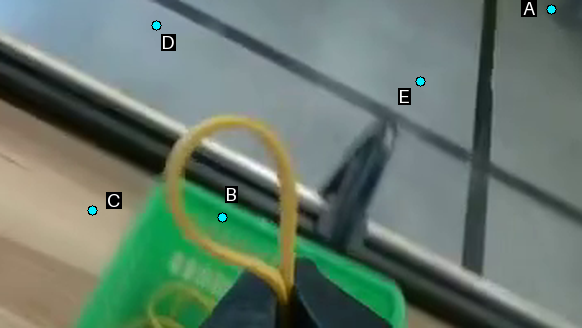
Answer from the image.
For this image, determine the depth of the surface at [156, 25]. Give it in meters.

About 1.70 m

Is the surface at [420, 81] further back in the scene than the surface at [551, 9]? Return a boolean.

False

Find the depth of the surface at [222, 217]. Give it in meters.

About 0.21 m

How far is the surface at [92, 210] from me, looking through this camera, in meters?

About 0.25 m

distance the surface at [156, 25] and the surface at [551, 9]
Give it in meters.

About 2.34 m

